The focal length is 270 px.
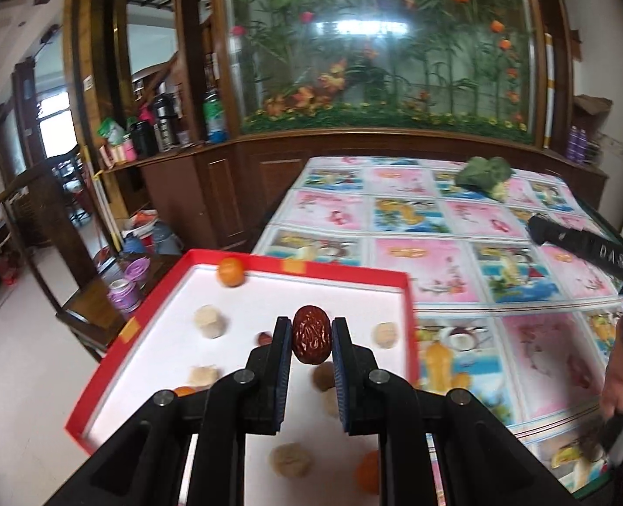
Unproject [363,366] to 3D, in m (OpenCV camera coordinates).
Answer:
(0.017, 0.038, 0.084)

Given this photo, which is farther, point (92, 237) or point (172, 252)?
point (92, 237)

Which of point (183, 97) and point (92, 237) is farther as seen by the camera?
point (92, 237)

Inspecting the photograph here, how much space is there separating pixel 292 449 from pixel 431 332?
16.8 cm

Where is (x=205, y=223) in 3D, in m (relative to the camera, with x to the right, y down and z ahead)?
(-0.621, -0.171, 1.493)

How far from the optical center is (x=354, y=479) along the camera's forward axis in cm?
12.9

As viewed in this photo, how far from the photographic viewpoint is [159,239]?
1414mm

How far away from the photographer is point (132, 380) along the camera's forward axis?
0.185 m

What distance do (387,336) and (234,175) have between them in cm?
141.9

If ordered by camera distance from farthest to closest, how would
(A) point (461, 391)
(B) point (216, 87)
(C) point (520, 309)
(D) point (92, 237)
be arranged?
1. (D) point (92, 237)
2. (B) point (216, 87)
3. (C) point (520, 309)
4. (A) point (461, 391)

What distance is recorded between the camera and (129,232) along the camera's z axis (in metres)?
1.462

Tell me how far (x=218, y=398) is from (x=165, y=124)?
183.0 cm

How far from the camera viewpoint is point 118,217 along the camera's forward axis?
1.653 metres

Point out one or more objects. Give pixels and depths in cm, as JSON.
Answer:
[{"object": "red-rimmed white tray", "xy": [327, 275], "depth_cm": 28.8}, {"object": "wooden cabinet", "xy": [235, 179], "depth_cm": 145.5}, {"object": "orange fruit", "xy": [231, 271], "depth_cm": 28.2}, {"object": "table", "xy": [445, 222], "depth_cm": 40.2}, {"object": "wrinkled red date", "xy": [311, 334], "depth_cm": 11.0}]

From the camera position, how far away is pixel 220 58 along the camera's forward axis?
108.6 centimetres

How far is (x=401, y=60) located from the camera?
104.9 centimetres

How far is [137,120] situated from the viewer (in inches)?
56.61

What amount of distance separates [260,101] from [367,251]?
4.227ft
